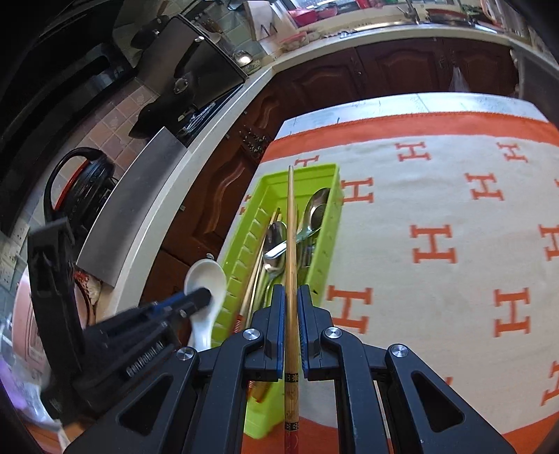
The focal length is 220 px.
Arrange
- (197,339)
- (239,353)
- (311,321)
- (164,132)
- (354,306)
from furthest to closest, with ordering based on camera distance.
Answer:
(164,132) → (354,306) → (197,339) → (311,321) → (239,353)

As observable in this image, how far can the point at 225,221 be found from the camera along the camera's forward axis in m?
0.506

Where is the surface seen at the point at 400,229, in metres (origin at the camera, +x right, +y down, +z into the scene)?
(0.121, -0.011, 0.212)

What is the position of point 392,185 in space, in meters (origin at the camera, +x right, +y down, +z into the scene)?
(0.131, -0.068, 0.243)

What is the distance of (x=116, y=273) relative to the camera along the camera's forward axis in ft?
0.974

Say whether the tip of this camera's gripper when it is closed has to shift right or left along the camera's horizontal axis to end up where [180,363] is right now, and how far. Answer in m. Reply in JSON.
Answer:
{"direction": "left", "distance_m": 0.038}

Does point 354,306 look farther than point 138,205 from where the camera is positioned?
No

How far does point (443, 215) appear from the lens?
191mm

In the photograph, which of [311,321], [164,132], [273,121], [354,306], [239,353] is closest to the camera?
[239,353]

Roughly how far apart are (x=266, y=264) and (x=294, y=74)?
0.846 metres

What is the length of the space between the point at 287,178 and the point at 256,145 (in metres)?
0.385

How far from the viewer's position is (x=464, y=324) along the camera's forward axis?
5.19 inches

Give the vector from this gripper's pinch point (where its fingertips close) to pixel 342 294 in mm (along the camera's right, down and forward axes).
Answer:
(53, 20, 80)

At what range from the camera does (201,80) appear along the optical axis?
64.6 cm

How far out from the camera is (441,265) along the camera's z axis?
170 mm

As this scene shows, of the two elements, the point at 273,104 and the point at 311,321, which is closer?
the point at 311,321

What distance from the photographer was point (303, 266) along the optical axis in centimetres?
23.0

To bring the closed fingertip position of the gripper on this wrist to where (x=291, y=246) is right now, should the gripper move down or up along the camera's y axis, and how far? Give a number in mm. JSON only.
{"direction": "up", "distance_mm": 32}

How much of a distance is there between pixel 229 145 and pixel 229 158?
1.50 inches

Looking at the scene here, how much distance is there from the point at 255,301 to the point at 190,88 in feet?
2.286

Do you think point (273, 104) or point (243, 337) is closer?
point (243, 337)

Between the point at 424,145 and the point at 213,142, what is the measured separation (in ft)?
1.410

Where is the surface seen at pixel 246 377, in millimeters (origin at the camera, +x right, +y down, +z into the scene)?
(-15, 48, 63)

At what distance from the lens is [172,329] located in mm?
120

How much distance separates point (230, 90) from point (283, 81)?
9.25 inches

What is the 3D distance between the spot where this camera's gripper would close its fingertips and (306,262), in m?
0.106

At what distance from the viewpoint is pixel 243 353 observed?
0.219 ft
